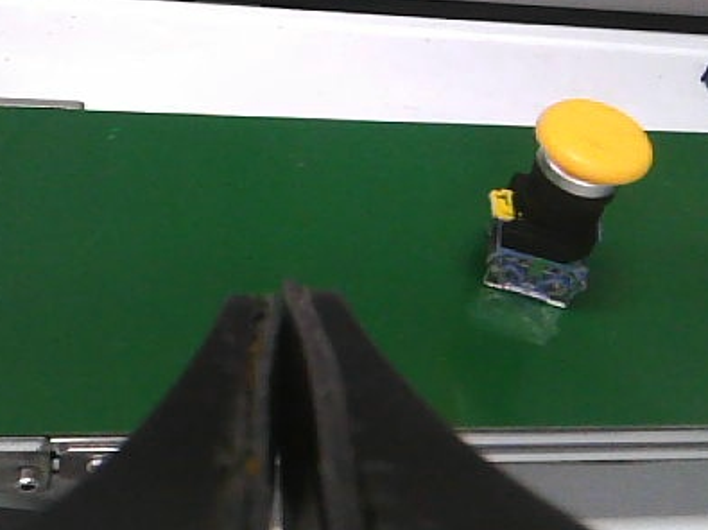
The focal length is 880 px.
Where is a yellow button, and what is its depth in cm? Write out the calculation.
Location: (594, 142)
Opposite edges: (540, 115), (647, 169)
Size in pixels = sqrt((647 - 540)^2 + (169 - 115)^2) = 120 px
Physical size ≈ 3.9 cm
Distance from the camera = focal length * physical size / size in pixels = 880 * 3.9 / 120 = 28.6 cm
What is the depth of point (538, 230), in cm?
31.7
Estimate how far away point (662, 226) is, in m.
0.370
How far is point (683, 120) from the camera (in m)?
0.536
